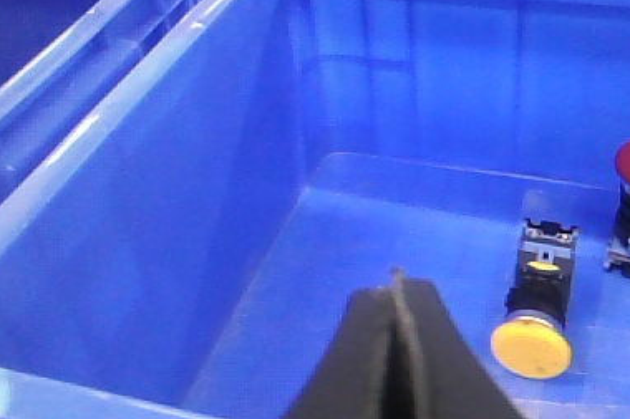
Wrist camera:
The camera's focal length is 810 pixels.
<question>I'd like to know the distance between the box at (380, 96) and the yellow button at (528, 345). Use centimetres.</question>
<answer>~18.4 centimetres</answer>
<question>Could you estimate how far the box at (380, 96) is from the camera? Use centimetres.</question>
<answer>~51.3 centimetres</answer>
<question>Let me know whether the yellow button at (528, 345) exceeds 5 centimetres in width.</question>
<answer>No</answer>
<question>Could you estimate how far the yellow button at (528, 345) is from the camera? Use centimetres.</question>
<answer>~39.6 centimetres</answer>
